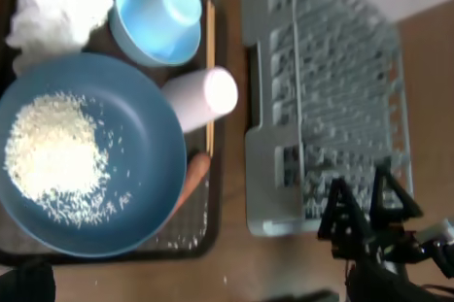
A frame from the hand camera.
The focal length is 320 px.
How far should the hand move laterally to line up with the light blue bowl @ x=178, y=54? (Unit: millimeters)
I'd say 29 mm left.
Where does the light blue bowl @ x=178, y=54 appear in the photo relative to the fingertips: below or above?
The light blue bowl @ x=178, y=54 appears above the fingertips in the photo.
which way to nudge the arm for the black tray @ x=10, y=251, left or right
Left for the black tray @ x=10, y=251.
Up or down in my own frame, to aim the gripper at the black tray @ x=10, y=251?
Go down.
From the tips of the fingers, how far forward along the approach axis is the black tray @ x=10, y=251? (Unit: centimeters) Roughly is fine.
16 cm more.
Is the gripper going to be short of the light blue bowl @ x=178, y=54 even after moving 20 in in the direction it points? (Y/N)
N
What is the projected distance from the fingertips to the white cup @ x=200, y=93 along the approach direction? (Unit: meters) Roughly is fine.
Estimated 0.29 m.
